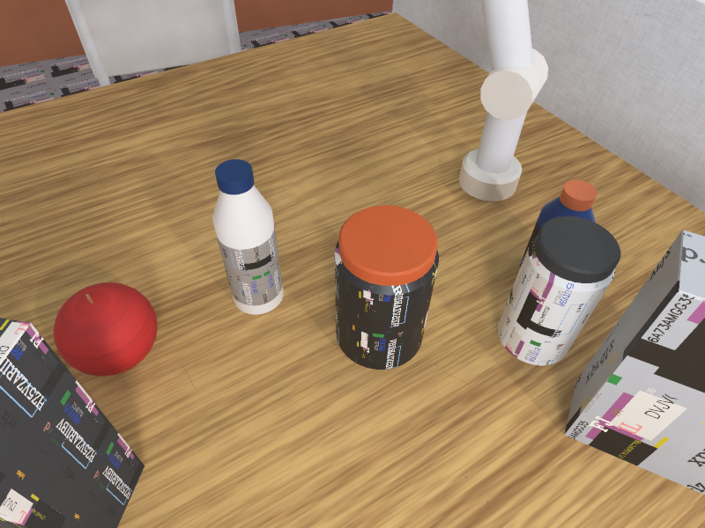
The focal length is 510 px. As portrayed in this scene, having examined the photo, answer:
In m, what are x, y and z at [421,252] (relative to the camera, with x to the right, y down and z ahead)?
(0.053, -0.009, 0.392)

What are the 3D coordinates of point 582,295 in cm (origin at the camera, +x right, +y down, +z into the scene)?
(18.0, 2.4, 39.9)

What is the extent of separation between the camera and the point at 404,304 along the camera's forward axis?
1.318ft

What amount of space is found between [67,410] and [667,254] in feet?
1.28

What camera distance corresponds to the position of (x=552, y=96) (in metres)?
0.76

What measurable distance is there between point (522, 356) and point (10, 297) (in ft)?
1.70

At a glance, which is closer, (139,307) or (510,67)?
(139,307)

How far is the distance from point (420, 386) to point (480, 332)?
0.292ft

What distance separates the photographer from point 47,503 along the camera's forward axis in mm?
300

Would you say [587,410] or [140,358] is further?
[140,358]

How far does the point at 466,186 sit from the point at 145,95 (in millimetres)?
514

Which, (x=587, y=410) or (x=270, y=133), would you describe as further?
(x=270, y=133)

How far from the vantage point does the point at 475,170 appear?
24.62 inches

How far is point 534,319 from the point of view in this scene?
0.44 m

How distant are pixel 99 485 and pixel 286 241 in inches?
12.30

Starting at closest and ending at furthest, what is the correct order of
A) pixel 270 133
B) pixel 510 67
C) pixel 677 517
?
1. pixel 677 517
2. pixel 510 67
3. pixel 270 133

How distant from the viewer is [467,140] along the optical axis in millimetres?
726

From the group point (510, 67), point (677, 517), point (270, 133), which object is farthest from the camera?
point (270, 133)

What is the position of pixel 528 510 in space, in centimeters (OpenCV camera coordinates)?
(13.8, 19.3, 40.0)

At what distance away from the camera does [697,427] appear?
0.36 m

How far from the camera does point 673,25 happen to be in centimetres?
58.0

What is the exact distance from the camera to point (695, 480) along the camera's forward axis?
1.320 feet

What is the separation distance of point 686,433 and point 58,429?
1.378 ft
